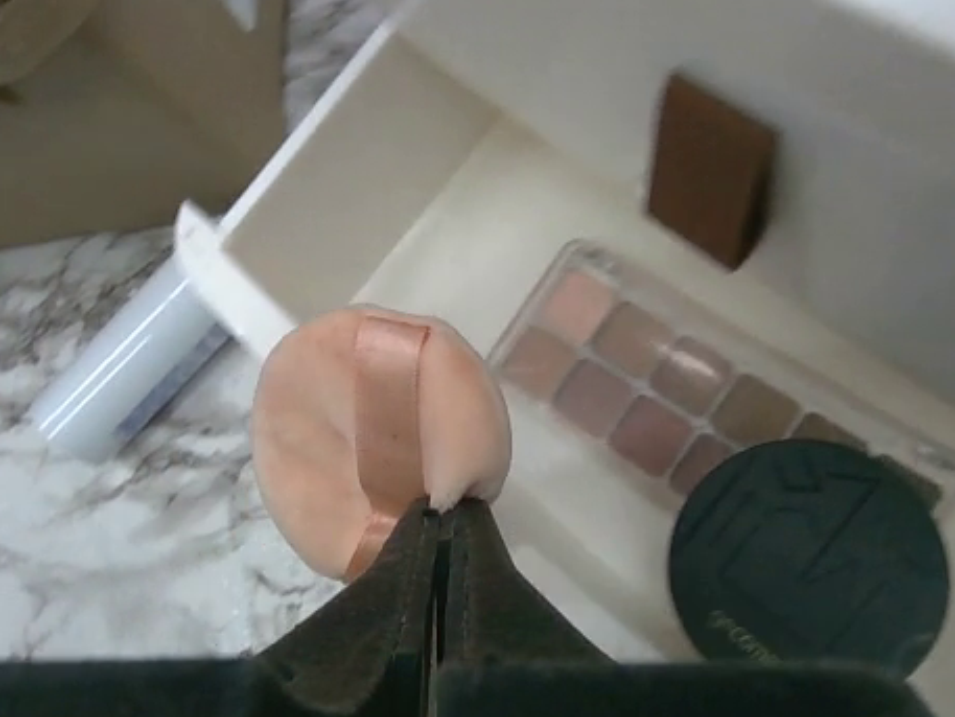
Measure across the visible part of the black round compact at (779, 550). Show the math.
Physical span ≈ 6.0 cm
Endpoints: (671, 541), (948, 565)
Span in pixels = √((948 - 671)² + (565 - 541)²) = 278 px
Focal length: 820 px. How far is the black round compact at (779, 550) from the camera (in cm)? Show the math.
Depth = focal length · physical span / span in pixels = 820 · 6.0 / 278 = 17.7 cm
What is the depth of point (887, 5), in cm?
8.4
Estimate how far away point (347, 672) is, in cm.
7.6
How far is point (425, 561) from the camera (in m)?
0.112
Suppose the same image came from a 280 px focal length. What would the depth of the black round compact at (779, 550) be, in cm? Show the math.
Depth = focal length · physical span / span in pixels = 280 · 6.0 / 278 = 6.0 cm
